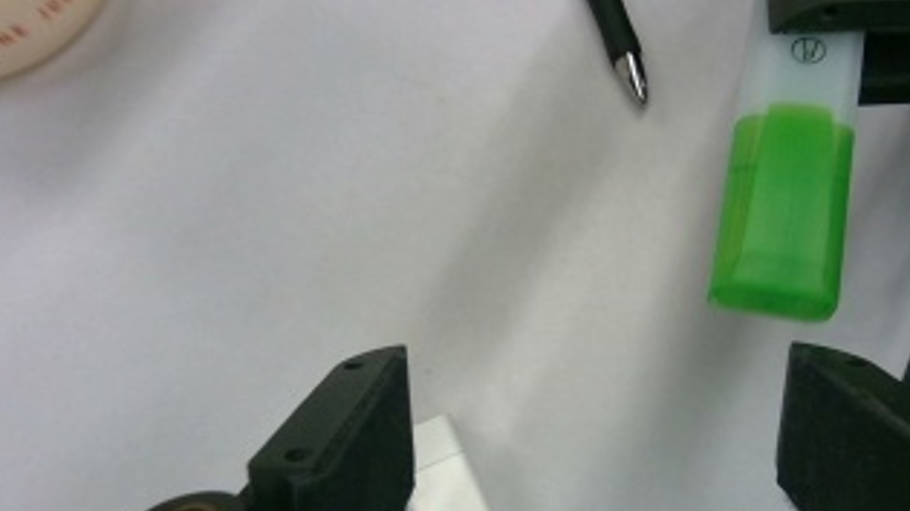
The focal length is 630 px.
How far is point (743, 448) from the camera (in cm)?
20.6
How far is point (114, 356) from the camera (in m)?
0.180
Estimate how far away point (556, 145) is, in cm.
21.6
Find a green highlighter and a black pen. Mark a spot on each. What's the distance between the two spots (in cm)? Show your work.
Green highlighter: pixel (775, 275), depth ≈ 13.3 cm
Black pen: pixel (622, 47), depth ≈ 21.6 cm
Difference in the image plane ≈ 9.1 cm
Depth difference = 21.6 - 13.3 = 8.3 cm
Distance = √(difference in the image plane² + depth difference²) = √(9.1² + 8.3²) = 12.3 cm
